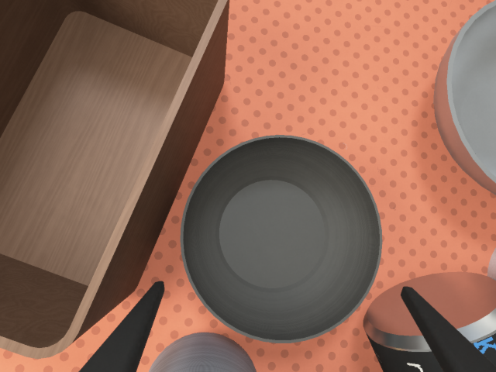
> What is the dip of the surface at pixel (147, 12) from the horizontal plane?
90°
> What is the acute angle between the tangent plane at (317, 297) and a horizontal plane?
52°
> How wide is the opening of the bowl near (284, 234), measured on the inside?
0.102 m
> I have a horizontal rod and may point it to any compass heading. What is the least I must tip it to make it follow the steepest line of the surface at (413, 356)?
55°
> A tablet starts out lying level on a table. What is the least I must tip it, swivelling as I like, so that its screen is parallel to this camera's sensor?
10°
